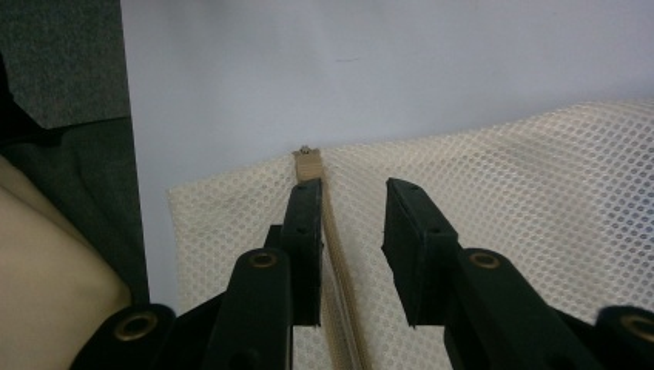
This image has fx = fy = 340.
In three-dimensional space, how far apart are the spot at (337, 16) and the spot at (215, 261)? No need to be exact.
15 cm
zipper visible?
yes
The spot at (77, 275) from the spot at (273, 184), distance? No need to be exact.
14 cm
